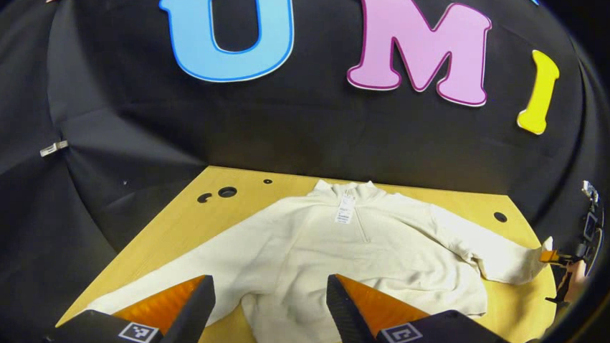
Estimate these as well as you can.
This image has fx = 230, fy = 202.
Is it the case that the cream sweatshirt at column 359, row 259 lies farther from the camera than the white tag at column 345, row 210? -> no
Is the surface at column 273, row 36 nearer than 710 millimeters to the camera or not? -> yes
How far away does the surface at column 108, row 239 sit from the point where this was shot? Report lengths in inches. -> 22 inches
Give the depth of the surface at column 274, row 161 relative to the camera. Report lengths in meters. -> 0.64 meters
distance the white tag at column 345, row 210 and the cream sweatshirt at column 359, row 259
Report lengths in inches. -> 7 inches
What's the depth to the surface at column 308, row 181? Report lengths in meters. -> 0.66 meters
